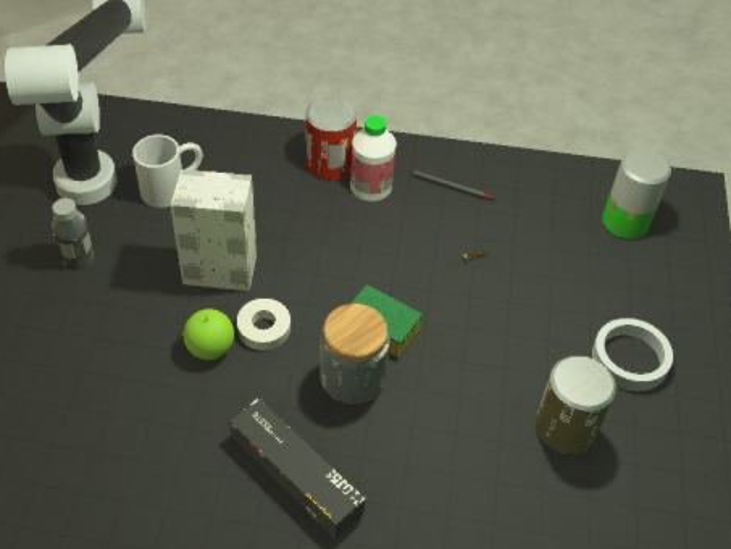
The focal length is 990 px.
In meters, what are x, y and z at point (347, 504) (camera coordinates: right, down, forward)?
(-0.021, 0.260, 1.131)

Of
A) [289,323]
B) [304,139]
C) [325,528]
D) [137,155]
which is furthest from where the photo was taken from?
[304,139]

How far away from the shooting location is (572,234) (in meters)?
1.445

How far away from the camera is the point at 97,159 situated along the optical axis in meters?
1.419

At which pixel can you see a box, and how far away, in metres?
(297, 469), 1.154 metres

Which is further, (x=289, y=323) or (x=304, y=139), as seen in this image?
(x=304, y=139)

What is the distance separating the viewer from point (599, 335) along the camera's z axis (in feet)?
4.295

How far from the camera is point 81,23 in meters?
1.349

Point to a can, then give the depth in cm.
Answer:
(575, 404), 114.4 cm

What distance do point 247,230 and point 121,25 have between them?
43.5 centimetres

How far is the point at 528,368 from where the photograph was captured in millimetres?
1300

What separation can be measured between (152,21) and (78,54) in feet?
4.890

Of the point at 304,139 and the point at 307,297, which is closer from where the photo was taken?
the point at 307,297

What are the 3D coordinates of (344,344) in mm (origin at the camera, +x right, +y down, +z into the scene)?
(-26, 83, 1177)

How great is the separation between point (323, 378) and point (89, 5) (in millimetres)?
1833

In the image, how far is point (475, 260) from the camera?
140.8 centimetres

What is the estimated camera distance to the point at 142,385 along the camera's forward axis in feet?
4.121

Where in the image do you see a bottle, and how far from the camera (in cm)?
(373,160), 140.2 cm

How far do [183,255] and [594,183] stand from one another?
632 mm

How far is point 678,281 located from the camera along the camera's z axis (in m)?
1.401
